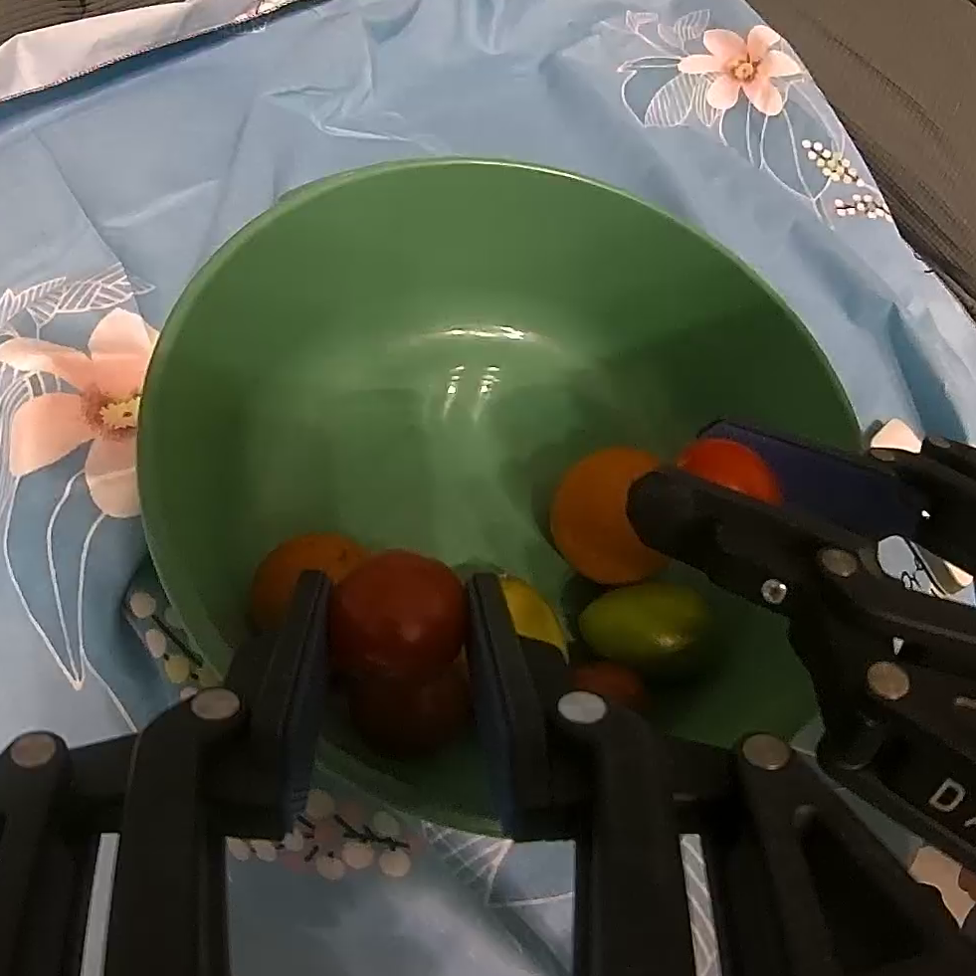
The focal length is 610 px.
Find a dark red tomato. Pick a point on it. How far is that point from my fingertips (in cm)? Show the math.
Where the fingertips would meet: pixel (404, 597), depth ≈ 13.1 cm
Dark red tomato: pixel (401, 615), depth ≈ 10.5 cm
Forward = object depth - fingertip depth = 10.5 - 13.1 = -2.6 cm
Right of the fingertips ≈ -0.1 cm
Down from the fingertips ≈ -0.3 cm
Straight-line distance = √(forward² + right² + down²) = √((-2.6)² + (-0.1)² + (-0.3)²) = 2.6 cm
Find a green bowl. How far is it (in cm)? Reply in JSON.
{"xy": [395, 359], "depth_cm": 22.7}
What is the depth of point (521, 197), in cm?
20.6
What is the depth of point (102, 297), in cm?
23.2
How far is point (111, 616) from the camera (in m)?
0.15
